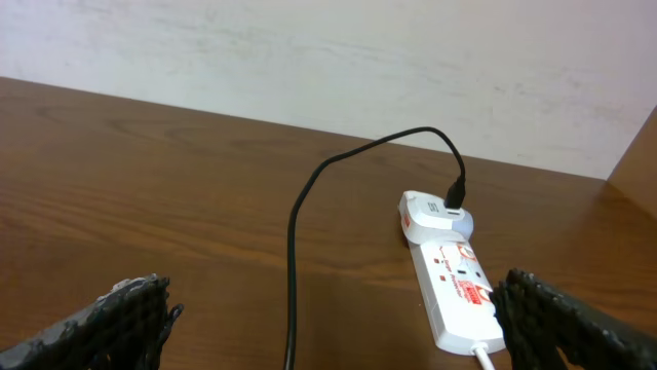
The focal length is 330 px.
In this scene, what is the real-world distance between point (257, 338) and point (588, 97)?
25.99 inches

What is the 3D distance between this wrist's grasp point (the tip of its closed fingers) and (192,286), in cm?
22.6

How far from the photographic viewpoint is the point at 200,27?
0.539 metres

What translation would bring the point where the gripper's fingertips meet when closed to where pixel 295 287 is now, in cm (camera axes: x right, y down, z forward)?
(-2.7, 5.8, 20.3)

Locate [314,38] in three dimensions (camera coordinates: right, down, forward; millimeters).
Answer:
(-17, -236, 541)

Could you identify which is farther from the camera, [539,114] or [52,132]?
[539,114]

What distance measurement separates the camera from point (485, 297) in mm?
294

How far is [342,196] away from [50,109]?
1.626 feet

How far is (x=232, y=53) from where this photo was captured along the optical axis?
55.8 centimetres

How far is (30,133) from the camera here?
0.461m

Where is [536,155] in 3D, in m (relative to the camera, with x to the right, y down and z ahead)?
(0.405, -0.053, 0.635)

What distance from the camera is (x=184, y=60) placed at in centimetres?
56.7

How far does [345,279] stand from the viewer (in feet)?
1.042

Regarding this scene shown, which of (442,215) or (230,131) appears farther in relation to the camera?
(230,131)

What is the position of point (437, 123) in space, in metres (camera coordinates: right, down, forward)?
(0.206, -0.109, 0.610)

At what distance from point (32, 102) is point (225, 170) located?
37.8 cm

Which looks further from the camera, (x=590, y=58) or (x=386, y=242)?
(x=590, y=58)

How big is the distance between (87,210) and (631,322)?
0.572 metres

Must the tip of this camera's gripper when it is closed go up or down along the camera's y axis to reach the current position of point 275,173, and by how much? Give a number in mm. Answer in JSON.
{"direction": "up", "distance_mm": 49}

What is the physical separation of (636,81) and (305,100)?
22.22 inches

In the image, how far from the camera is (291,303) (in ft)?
0.923

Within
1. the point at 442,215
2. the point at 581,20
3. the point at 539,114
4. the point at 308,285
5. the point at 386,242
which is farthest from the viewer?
the point at 539,114

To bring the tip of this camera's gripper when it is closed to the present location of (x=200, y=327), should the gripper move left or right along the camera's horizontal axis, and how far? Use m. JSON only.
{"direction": "left", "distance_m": 0.095}

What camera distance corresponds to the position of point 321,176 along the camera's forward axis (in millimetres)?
474

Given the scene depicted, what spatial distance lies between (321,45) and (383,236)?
0.340m

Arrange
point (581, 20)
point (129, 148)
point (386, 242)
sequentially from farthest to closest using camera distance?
1. point (581, 20)
2. point (129, 148)
3. point (386, 242)

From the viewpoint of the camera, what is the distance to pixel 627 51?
1.755 ft
